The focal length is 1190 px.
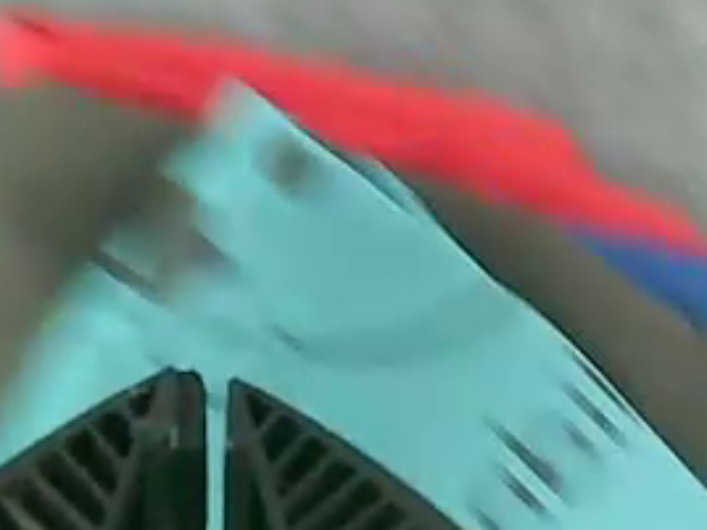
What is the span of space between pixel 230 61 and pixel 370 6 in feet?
0.14

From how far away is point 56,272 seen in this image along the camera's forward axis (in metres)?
0.24

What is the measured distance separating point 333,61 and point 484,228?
0.06 m

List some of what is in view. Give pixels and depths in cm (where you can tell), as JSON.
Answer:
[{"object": "teal shirt", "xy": [426, 375]}, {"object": "red shirt", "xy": [320, 96], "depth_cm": 29.2}]

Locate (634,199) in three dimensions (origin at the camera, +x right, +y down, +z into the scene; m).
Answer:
(0.076, -0.018, 0.327)

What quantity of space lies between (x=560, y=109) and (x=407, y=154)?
0.189ft

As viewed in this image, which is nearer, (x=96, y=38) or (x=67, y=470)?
(x=67, y=470)

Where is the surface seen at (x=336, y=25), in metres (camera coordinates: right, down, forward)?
(-0.004, -0.062, 0.305)

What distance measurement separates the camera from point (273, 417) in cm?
12.5

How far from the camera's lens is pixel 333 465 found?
0.12m

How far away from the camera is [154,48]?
28.0 cm

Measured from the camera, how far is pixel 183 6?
0.951 ft

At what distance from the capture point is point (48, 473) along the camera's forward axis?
4.47 inches

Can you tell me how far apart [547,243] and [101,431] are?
17.5 cm

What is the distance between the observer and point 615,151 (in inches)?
13.18

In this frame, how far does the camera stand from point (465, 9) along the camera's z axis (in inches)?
12.52

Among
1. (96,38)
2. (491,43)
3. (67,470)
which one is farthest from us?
(491,43)
